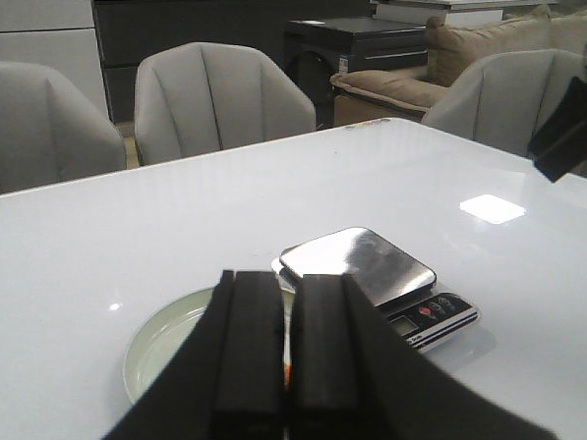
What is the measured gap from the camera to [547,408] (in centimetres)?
43.1

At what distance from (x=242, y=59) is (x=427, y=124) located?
20.40 inches

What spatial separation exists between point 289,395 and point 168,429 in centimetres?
2.5

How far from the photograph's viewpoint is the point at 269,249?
65.4 cm

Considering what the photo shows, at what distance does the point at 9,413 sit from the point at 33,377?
0.040 m

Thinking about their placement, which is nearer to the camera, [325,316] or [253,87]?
[325,316]

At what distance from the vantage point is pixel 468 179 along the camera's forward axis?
867 millimetres

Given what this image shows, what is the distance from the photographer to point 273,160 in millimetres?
947

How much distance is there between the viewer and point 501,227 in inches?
28.03

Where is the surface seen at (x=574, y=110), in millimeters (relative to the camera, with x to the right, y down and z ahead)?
(201, -79, 347)

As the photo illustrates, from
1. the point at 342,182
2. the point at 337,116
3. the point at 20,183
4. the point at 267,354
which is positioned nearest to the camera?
the point at 267,354

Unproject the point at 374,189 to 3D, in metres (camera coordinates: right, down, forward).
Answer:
(0.139, -0.053, 0.828)

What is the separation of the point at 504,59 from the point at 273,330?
1.268m

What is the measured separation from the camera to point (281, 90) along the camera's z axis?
1.273 metres

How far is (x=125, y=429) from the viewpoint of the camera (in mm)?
67

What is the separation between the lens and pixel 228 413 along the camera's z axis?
73mm

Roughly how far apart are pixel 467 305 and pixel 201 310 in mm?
281

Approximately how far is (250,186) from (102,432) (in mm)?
501

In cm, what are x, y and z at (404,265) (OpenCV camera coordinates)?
(12.7, 5.2, 55.7)

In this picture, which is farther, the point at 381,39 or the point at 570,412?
the point at 381,39

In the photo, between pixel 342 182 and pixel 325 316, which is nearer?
pixel 325 316

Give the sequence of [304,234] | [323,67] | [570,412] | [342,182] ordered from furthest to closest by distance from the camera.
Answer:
[323,67]
[342,182]
[304,234]
[570,412]

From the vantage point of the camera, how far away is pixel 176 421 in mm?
69
